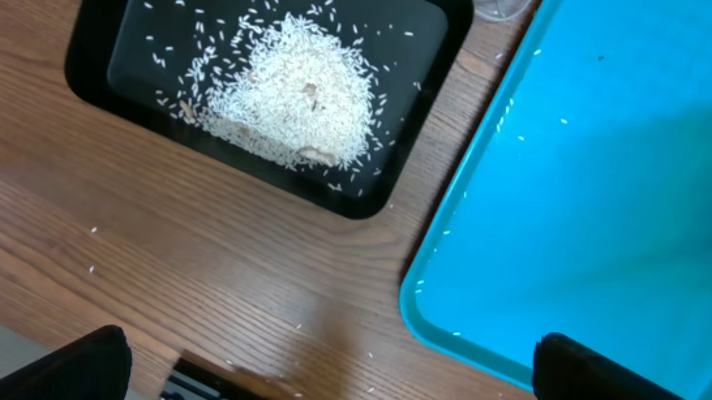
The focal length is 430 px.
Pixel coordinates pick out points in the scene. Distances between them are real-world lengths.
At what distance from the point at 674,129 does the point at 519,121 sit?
4.74 inches

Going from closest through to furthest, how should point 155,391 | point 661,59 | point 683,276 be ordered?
1. point 661,59
2. point 683,276
3. point 155,391

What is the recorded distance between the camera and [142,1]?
1.093 feet

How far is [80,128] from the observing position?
1.163 feet

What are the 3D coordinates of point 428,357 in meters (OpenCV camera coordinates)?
(0.066, 0.144, 0.390)

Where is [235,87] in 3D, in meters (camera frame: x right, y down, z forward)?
(-0.099, -0.092, 0.342)

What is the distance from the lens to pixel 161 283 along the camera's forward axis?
0.382 m

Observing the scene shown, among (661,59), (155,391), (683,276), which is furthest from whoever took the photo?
(155,391)

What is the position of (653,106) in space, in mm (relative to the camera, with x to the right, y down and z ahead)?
(232, -73, 340)

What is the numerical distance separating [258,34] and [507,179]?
23.3 centimetres

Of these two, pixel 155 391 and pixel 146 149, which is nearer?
pixel 146 149

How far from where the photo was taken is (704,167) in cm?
34.9

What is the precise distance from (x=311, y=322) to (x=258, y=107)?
0.197 meters

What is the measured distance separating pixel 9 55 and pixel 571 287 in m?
0.521

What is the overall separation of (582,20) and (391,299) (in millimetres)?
270

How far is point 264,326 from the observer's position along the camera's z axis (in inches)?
15.28

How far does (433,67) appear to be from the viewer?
0.337 m

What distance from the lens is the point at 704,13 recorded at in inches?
12.83

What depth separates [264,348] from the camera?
392 millimetres

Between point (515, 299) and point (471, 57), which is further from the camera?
point (515, 299)

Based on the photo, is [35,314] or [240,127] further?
[35,314]

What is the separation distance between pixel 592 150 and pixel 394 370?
255mm

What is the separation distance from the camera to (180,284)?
382 millimetres
